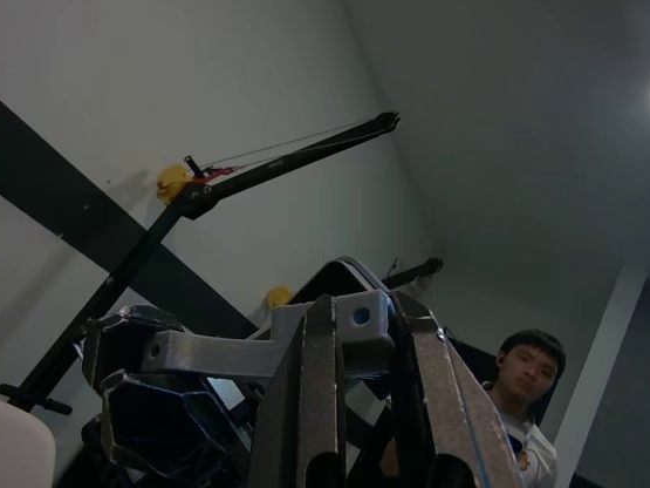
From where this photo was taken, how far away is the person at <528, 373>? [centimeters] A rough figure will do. 129
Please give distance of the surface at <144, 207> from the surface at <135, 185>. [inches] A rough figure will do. 2
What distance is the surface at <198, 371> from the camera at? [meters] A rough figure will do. 0.13
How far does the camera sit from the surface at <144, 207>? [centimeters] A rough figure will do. 110
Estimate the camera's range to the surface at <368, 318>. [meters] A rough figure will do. 0.10
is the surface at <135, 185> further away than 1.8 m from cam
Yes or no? no
